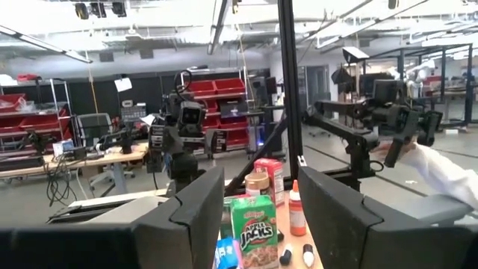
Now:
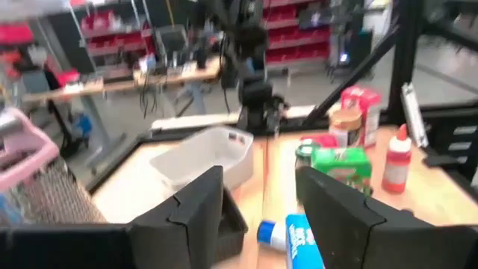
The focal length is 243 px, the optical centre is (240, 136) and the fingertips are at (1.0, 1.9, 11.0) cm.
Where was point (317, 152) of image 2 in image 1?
[234, 200]
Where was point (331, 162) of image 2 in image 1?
[245, 206]
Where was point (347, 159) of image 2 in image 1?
[257, 203]
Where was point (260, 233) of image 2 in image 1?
out of view
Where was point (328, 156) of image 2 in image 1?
[243, 202]
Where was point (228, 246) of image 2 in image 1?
out of view
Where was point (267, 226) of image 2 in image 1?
out of view
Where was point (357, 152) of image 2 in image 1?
[265, 198]
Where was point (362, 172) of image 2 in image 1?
[269, 213]
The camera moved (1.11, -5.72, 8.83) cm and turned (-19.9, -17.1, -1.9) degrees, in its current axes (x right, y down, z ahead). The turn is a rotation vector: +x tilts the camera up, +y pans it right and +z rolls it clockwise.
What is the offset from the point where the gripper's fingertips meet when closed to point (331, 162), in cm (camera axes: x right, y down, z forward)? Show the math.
Match in image 1: (245, 206)
Lens distortion: small
Corrected for the turn = (245, 206) rotated by (19.9, 17.1, 1.9) degrees = (318, 122)
Parallax in y = 122 - 162 = -40 px
Pixels from centre = 122 - 136 = -14 px
Depth = (focal length * move down - pixels from centre * move ahead) / parallax = (243 * (-5.72) - (-14) * 8.83) / (-40) = (-1389.96 - (-123.62)) / (-40) = -1266.34 / (-40) = 31.7 cm
Right of the camera = (x - centre x) * depth / focal length = (331 - 240) * 31.7 / 243 = 11.9 cm
Down from the camera = (y - centre y) * depth / focal length = (162 - 136) * 31.7 / 243 = 3.4 cm
Offset = (right, down, depth) - fingertips = (11.9, 3.4, 31.7) - (1.0, 1.9, 11.0) = (10.9, 1.5, 20.7) cm
Between the fingers? no
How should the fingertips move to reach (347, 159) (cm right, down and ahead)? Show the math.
Match in image 1: (257, 203)
Lens distortion: small
Corrected for the turn = (257, 203) rotated by (19.9, 17.1, 1.9) degrees = (332, 120)
Parallax in y = 120 - 159 = -39 px
Pixels from centre = 120 - 136 = -16 px
Depth = (focal length * move down - pixels from centre * move ahead) / parallax = (243 * (-5.72) - (-16) * 8.83) / (-39) = (-1389.96 - (-141.28)) / (-39) = -1248.68 / (-39) = 32.0 cm
Right of the camera = (x - centre x) * depth / focal length = (347 - 240) * 32.0 / 243 = 14.1 cm
Down from the camera = (y - centre y) * depth / focal length = (159 - 136) * 32.0 / 243 = 3.0 cm
Offset = (right, down, depth) - fingertips = (14.1, 3.0, 32.0) - (1.0, 1.9, 11.0) = (13.1, 1.1, 21.0) cm
Between the fingers? no
